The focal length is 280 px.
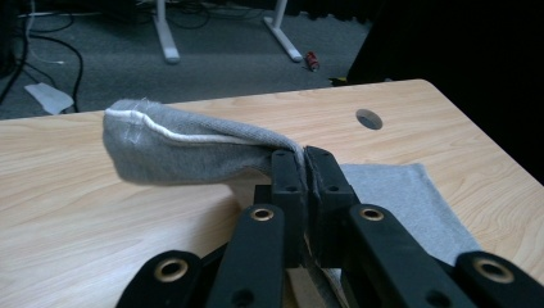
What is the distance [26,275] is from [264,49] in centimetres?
170.1

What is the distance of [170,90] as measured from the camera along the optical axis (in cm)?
130.4

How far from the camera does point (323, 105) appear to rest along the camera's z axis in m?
0.463

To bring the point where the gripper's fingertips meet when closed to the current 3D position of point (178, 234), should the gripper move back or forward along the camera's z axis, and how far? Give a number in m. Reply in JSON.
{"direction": "forward", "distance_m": 0.159}

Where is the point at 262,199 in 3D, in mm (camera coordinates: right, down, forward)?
(-3, 14, 87)

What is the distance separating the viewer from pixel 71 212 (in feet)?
0.852

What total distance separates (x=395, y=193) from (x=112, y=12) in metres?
1.593

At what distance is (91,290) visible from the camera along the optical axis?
22.6 cm

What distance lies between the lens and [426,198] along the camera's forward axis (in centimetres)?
37.5

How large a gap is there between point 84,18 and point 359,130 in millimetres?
1705

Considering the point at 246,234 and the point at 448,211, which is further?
the point at 448,211

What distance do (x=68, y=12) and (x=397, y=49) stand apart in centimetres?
170.5

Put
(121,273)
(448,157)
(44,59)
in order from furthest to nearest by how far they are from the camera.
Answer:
(44,59) → (448,157) → (121,273)

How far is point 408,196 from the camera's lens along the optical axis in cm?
37.0

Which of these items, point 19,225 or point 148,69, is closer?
point 19,225

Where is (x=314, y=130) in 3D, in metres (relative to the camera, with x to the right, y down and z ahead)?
(0.064, -0.036, 0.420)

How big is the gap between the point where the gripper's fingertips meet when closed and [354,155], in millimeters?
314

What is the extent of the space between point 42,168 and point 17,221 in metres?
0.057

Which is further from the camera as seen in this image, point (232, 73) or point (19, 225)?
point (232, 73)

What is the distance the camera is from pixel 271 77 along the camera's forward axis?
5.150ft

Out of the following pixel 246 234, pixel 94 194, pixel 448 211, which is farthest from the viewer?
pixel 448 211

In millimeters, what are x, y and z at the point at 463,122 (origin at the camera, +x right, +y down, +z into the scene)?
(378, -63, 546)

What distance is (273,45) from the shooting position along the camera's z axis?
5.891ft

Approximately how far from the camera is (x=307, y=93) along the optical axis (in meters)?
0.473

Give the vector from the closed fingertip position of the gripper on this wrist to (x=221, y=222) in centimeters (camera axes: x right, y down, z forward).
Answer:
(-6.3, 6.4, 17.8)

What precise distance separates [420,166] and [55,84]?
4.594ft

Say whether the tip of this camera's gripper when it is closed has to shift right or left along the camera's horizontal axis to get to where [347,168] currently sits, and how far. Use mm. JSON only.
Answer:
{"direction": "right", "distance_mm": 93}
